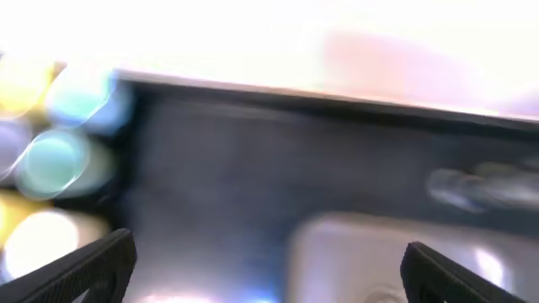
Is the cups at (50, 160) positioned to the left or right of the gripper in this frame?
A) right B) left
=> B)
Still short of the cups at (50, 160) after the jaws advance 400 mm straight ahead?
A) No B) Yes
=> A)
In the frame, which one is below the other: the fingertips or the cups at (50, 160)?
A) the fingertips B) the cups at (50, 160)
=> A)
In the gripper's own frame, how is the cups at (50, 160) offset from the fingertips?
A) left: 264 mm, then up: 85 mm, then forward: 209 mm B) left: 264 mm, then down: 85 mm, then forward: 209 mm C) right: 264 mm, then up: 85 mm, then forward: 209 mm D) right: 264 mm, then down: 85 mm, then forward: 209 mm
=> B)
